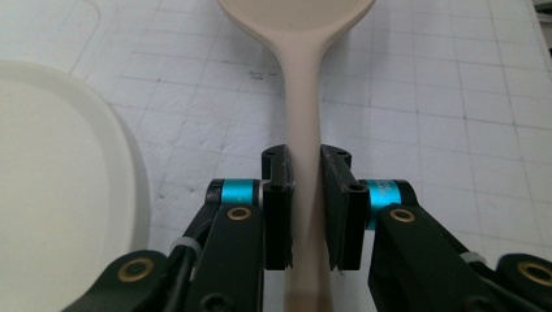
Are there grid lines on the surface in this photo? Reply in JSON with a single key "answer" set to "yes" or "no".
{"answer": "yes"}

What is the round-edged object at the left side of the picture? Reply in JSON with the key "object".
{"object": "plate"}

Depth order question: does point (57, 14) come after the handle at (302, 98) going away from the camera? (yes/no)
Yes

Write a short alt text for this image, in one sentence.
A black robot gripper with bright blue parts closes around the handle of a beige spoon.

